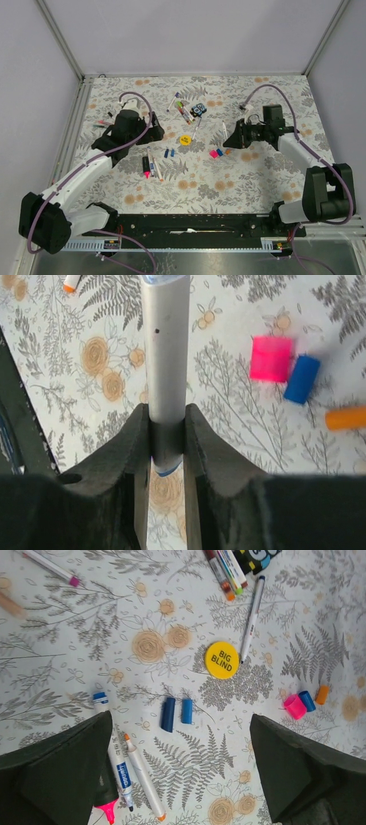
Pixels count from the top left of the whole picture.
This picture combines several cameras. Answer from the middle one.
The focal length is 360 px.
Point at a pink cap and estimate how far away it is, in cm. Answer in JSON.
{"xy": [271, 359], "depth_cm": 23.9}
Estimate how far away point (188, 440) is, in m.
0.11
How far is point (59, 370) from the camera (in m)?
0.40
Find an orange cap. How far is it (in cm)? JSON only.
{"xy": [354, 417], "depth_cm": 21.2}
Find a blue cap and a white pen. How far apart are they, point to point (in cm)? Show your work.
Blue cap: pixel (300, 379), depth ~ 22.7 cm
White pen: pixel (163, 322), depth ~ 9.8 cm
Gap in the image plane ~ 8.7 cm
Depth gap = 22.7 - 9.8 = 12.9 cm
Total distance = sqrt(gap in the image plane**2 + depth gap**2) = sqrt(8.7**2 + 12.9**2) = 15.6 cm
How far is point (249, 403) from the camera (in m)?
0.26
